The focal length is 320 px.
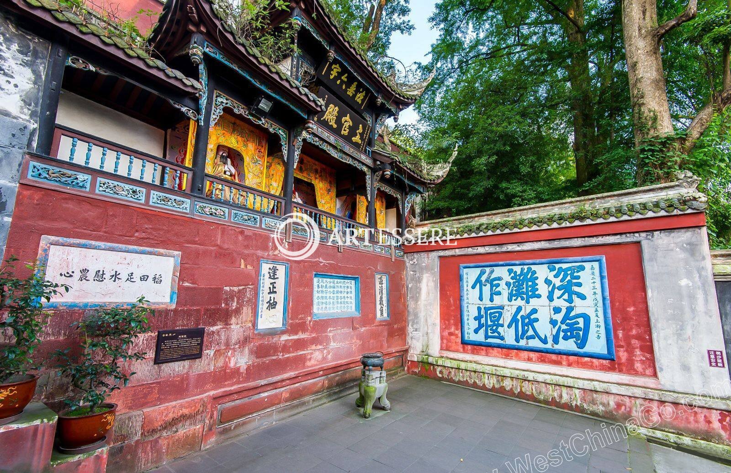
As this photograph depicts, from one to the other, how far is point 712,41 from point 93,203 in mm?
11683

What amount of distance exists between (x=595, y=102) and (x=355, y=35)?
803cm

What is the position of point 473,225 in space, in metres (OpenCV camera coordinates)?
(2.30, -0.23, 6.75)

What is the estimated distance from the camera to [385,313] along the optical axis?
6.75m

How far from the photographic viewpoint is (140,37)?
4.25m

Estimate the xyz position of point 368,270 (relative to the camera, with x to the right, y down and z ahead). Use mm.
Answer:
(51, 698, 6418)

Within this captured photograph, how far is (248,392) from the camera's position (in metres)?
3.99

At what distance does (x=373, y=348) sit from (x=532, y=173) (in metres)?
6.90

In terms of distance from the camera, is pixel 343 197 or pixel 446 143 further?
pixel 446 143

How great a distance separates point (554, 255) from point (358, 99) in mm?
5098

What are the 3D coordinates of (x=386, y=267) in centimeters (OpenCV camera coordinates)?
(46, 69, 702)

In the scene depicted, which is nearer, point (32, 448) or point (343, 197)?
point (32, 448)

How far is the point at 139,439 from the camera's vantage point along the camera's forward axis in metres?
2.98

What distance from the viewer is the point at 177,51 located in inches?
161

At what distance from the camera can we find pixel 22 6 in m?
2.58

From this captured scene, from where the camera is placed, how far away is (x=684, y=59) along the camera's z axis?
8.80 m

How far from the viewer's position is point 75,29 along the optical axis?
286 centimetres

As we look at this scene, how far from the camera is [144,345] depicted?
312 centimetres

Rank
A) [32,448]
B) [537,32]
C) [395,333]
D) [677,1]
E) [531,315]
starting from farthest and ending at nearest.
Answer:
[537,32] > [677,1] > [395,333] > [531,315] > [32,448]

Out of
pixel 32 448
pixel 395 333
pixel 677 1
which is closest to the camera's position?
pixel 32 448

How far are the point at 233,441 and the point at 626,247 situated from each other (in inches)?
250

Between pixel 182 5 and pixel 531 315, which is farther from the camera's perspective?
pixel 531 315

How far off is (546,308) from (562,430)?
1.95 metres
